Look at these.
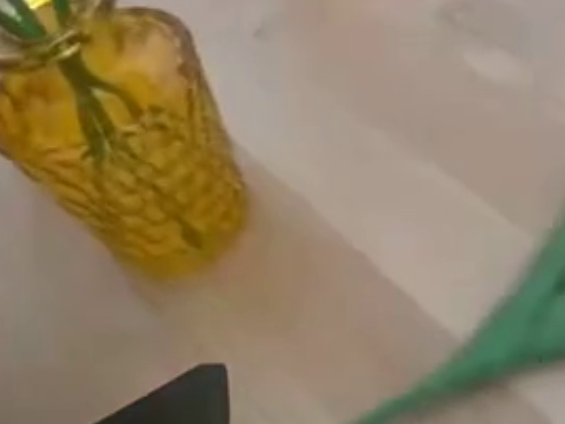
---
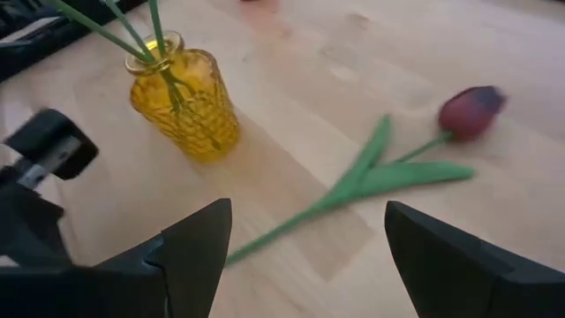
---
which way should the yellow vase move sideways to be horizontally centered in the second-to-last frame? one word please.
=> right
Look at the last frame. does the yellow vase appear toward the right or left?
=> left
